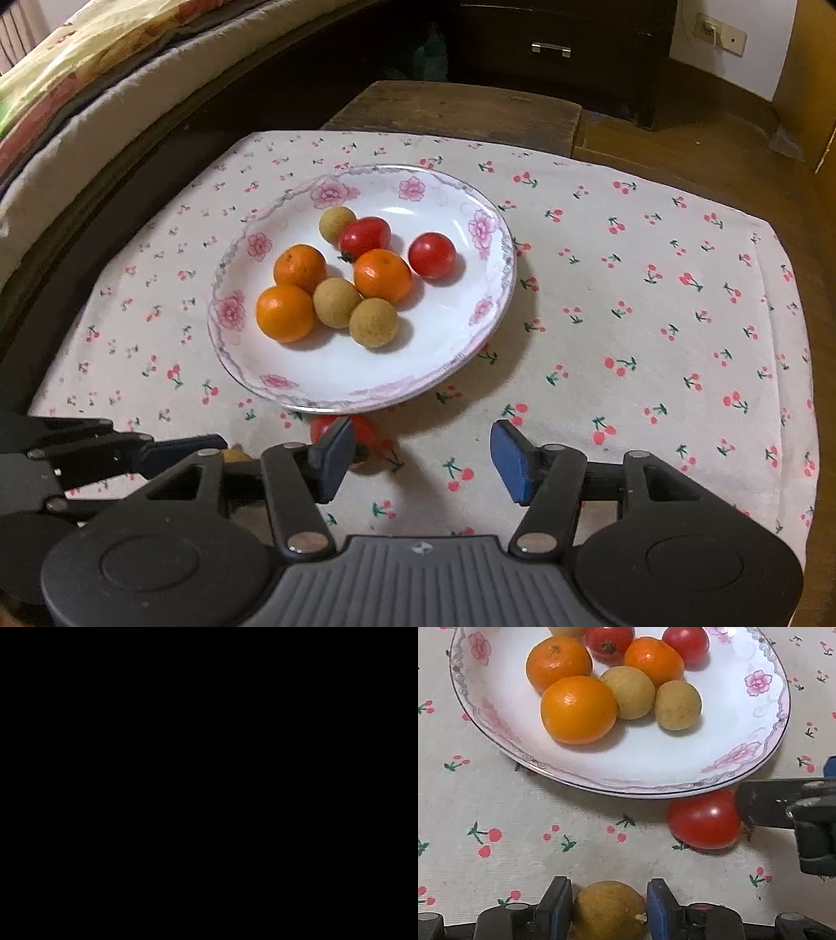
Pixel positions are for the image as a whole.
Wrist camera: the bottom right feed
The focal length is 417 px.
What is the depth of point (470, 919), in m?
0.164
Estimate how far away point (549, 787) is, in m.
0.200
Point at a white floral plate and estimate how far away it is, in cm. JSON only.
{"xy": [758, 745], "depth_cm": 19.5}
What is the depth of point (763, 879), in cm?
19.5
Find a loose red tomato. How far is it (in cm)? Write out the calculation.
Position in the image: (702, 819)
Opposite edges: (670, 831), (738, 816)
Apparent size = √((738 - 670)² + (831 - 816)²) = 70 px
True size ≈ 3.3 cm
Distance from the camera = focal length · true size / apparent size = 417 · 3.3 / 70 = 19.7 cm
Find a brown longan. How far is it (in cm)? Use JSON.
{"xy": [608, 913], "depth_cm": 14.3}
